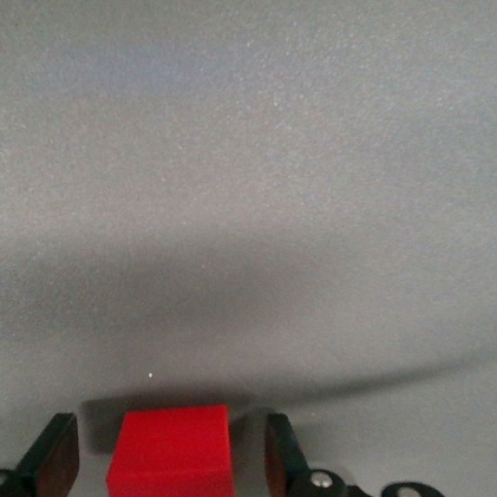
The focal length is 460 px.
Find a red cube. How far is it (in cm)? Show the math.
Position in the image: (174, 476)
Endpoints: (109, 491), (233, 481)
Size in pixels = √((233 − 109)² + (491 − 481)²) = 124 px
Physical size ≈ 3.4 cm
Depth = focal length × physical size ÷ size in pixels = 460 × 3.4 ÷ 124 = 12.6 cm
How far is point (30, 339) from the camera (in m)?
0.148
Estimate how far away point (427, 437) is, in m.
0.153
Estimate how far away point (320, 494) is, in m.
0.107
